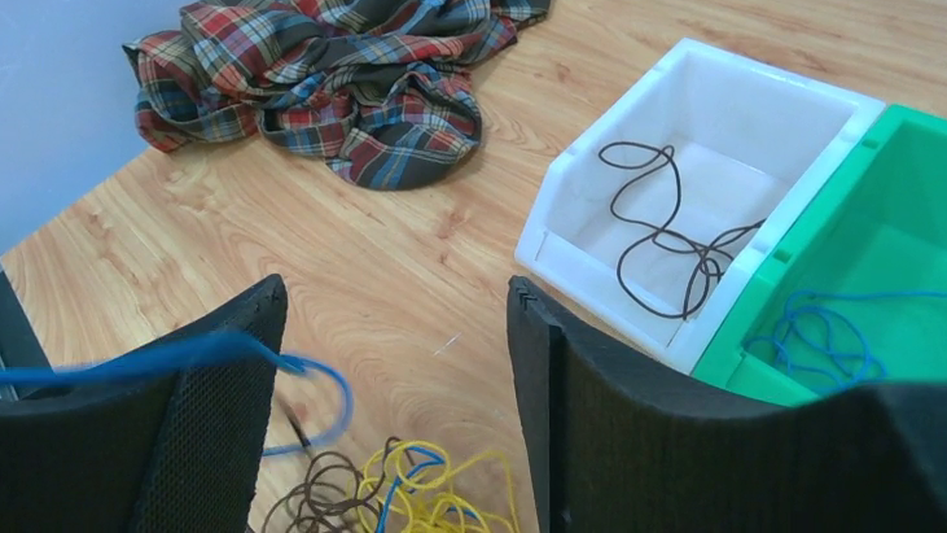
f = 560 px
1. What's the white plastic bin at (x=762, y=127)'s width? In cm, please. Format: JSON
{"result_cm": 12}
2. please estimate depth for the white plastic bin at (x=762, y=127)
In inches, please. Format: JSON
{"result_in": 14}
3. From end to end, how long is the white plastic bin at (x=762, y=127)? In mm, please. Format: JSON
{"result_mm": 185}
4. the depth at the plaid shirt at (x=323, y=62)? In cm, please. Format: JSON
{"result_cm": 46}
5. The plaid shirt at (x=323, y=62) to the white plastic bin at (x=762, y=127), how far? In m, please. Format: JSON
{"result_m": 0.33}
